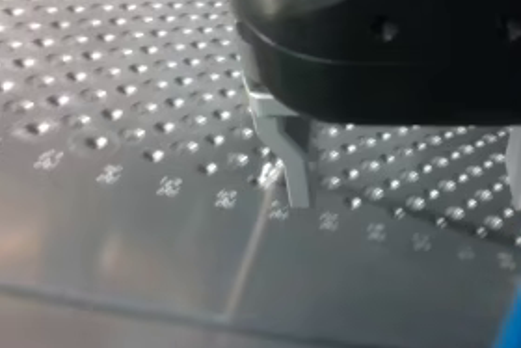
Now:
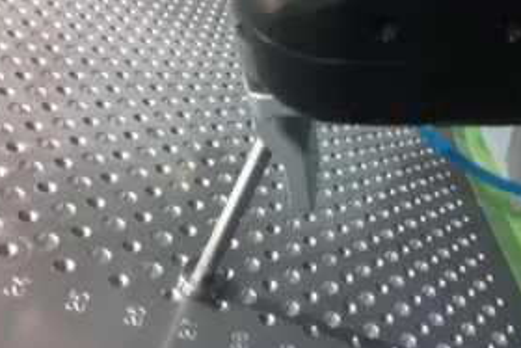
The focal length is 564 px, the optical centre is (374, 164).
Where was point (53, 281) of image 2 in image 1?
[144, 168]
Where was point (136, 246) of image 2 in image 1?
[218, 140]
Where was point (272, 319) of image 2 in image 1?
[357, 203]
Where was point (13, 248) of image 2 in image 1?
[103, 141]
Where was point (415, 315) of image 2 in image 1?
[497, 201]
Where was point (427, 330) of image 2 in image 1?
[510, 213]
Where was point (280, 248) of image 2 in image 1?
[355, 142]
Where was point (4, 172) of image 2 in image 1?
[83, 77]
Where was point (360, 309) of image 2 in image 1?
[441, 195]
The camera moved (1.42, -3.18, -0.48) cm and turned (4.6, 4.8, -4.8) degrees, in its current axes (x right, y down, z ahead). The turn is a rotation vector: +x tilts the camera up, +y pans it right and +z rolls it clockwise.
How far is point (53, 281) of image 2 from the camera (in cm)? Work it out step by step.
Match in image 1: (144, 168)
Lens distortion: small
Corrected for the turn = (144, 168) rotated by (-4.6, -4.8, 4.8) degrees = (85, 192)
Disparity in y = 192 - 281 = -89 px
Pixels from centre = 192 - 164 = 28 px
Depth = (focal length × move down - pixels from centre × move ahead) / disparity = (564 × (-3.18) - 28 × (-0.48)) / (-89) = (-1793.52 - (-13.44)) / (-89) = -1780.08 / (-89) = 20.0 cm
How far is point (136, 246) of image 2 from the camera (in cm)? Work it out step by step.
Match in image 1: (218, 140)
Lens distortion: small
Corrected for the turn = (218, 140) rotated by (-4.6, -4.8, 4.8) degrees = (167, 170)
Disparity in y = 170 - 246 = -76 px
Pixels from centre = 170 - 164 = 6 px
Depth = (focal length × move down - pixels from centre × move ahead) / disparity = (564 × (-3.18) - 6 × (-0.48)) / (-76) = (-1793.52 - (-2.88)) / (-76) = -1790.64 / (-76) = 23.6 cm
